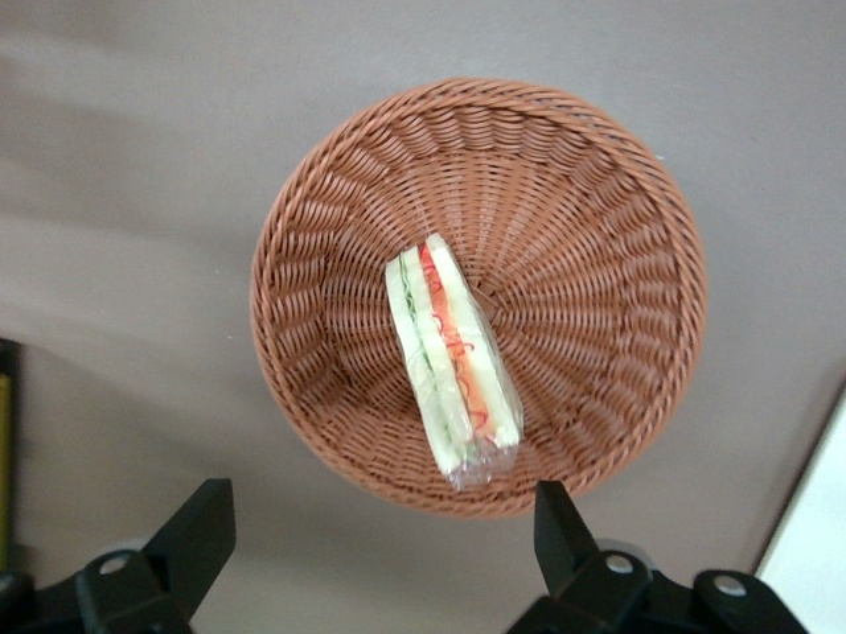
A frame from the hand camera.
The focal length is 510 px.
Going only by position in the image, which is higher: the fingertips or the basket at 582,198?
the basket at 582,198
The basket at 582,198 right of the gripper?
yes
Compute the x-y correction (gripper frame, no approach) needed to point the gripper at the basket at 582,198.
right: 11.9 centimeters; up: 10.5 centimeters
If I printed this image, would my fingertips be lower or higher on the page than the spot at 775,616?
higher
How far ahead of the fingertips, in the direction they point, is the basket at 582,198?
20.4 centimeters
